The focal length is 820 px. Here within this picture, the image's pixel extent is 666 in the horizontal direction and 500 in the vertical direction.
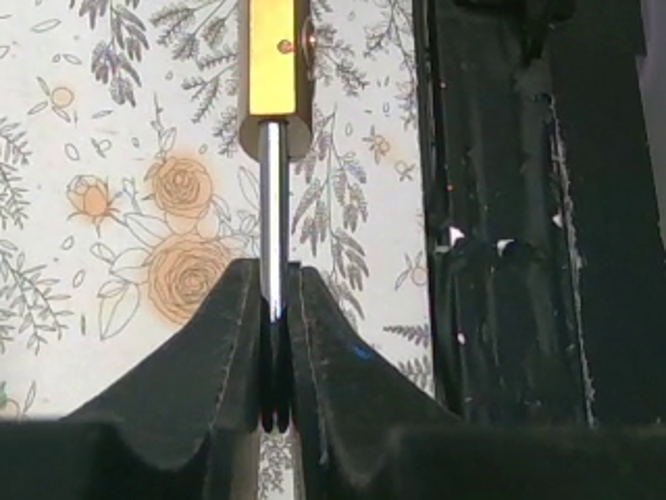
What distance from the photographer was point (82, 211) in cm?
33.6

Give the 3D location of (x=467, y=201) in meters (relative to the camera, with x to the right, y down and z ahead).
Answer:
(0.064, -0.024, 0.399)

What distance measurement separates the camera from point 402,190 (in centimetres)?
38.5

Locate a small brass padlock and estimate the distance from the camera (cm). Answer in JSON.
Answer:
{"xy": [275, 44], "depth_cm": 12.4}

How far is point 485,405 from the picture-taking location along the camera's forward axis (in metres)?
0.377

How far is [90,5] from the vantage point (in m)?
0.357

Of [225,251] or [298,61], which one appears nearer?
[298,61]

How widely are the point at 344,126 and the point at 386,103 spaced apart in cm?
2.6

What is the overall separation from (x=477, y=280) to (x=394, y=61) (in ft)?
0.372

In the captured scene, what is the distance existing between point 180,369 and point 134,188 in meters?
0.263

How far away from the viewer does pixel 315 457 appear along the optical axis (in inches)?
3.30

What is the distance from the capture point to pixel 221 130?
1.194ft

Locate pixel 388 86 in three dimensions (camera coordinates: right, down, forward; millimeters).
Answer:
(27, -80, 396)

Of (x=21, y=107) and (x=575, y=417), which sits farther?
(x=575, y=417)

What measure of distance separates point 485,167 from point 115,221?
182mm

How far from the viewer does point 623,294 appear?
1.341 ft

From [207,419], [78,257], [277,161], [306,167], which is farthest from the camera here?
[306,167]

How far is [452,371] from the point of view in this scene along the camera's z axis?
37.6 cm
